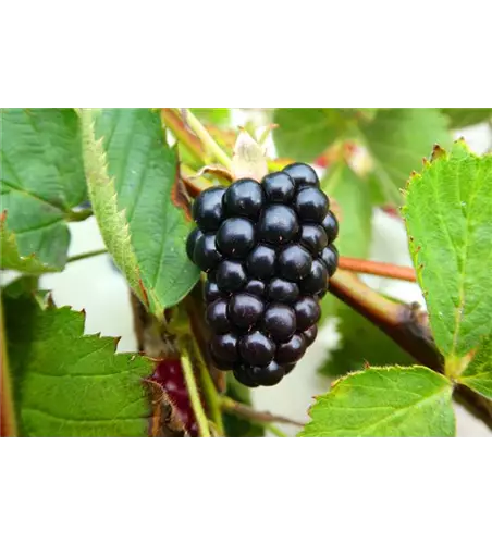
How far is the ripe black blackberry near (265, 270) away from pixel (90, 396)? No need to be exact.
About 3 centimeters apart.
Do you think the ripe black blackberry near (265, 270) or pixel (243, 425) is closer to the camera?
Looks like the ripe black blackberry near (265, 270).
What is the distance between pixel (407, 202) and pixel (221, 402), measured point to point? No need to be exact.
The distance is about 4 centimeters.
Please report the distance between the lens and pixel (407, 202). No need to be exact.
Pixel (407, 202) sits about 16 centimeters away.
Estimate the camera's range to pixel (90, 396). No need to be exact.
16 centimeters or so.
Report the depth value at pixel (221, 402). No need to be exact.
Close to 18 centimeters.
